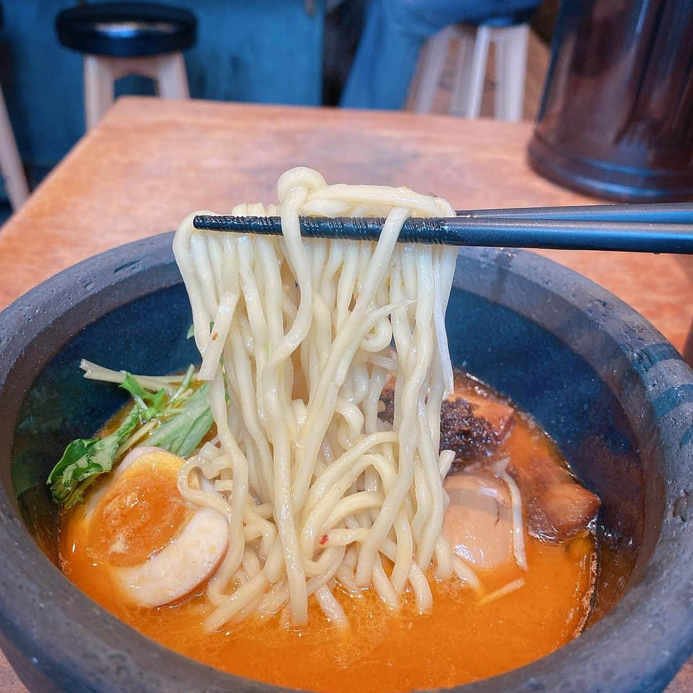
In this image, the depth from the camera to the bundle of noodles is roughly 27.4 cm.
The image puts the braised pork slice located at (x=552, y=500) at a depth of 30.1 cm.
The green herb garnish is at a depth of 31.9 cm.
